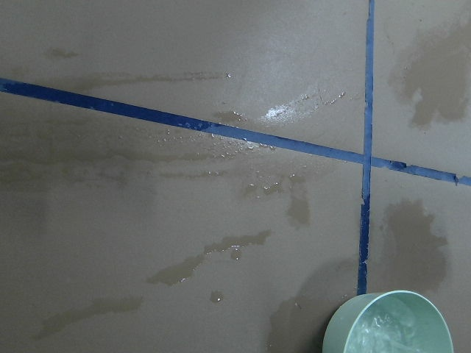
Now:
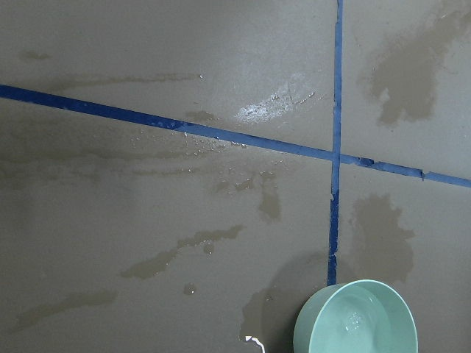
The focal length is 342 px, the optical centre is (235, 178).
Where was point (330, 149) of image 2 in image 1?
[361, 152]
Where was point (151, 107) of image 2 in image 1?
[179, 107]
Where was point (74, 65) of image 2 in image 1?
[101, 63]
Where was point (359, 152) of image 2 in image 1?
[391, 155]
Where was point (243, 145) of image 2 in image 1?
[272, 148]
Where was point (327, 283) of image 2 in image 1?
[357, 292]
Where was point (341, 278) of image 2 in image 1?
[372, 287]
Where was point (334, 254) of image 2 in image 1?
[364, 262]
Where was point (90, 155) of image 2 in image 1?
[116, 157]
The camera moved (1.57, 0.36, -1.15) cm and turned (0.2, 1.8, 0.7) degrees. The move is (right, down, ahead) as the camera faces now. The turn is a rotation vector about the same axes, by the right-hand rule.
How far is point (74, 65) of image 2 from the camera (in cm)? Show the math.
Same point in image 1: (101, 63)
Lens distortion: small
With the camera's turn undone = (101, 63) rotated by (-0.2, -1.8, -0.7) degrees = (87, 65)
Disparity in x = 87 - 74 = 13 px
Pixels from centre = 87 - 235 = -148 px
Depth = (focal length * move right - pixels from centre * move ahead) / disparity = (342 * 1.57 - (-148) * (-1.15)) / 13 = (536.94 - 170.2) / 13 = 366.74 / 13 = 28.2 cm
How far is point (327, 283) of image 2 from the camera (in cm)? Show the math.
Same point in image 1: (357, 292)
Lens distortion: small
With the camera's turn undone = (357, 292) rotated by (-0.2, -1.8, -0.7) degrees = (347, 291)
Disparity in x = 347 - 327 = 20 px
Pixels from centre = 347 - 235 = 112 px
Depth = (focal length * move right - pixels from centre * move ahead) / disparity = (342 * 1.57 - 112 * (-1.15)) / 20 = (536.94 - (-128.8)) / 20 = 665.74 / 20 = 33.3 cm
